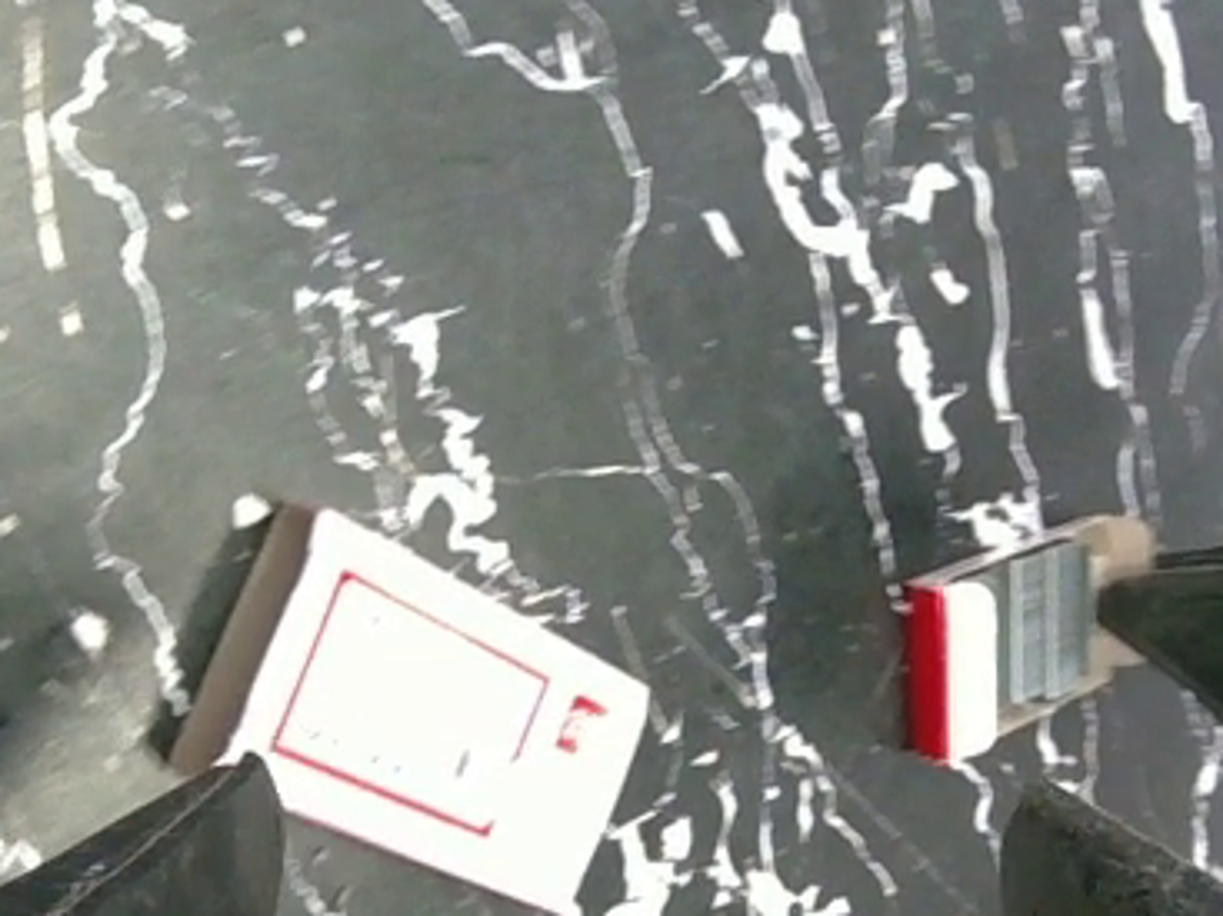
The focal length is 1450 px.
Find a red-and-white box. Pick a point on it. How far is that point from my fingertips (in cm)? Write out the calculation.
Where the fingertips would meet: at (626, 791), depth ≈ 14.9 cm
Red-and-white box: at (444, 731), depth ≈ 20.8 cm
Ahead = object depth - fingertip depth = 20.8 - 14.9 = 5.9 cm
Right of the fingertips ≈ -2.7 cm
Down from the fingertips ≈ -0.2 cm
Distance = √(ahead² + right² + down²) = √(5.9² + (-2.7)² + (-0.2)²) = 6.5 cm
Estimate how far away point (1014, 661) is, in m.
0.318
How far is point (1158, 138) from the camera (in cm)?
35.5
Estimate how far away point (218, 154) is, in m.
0.186
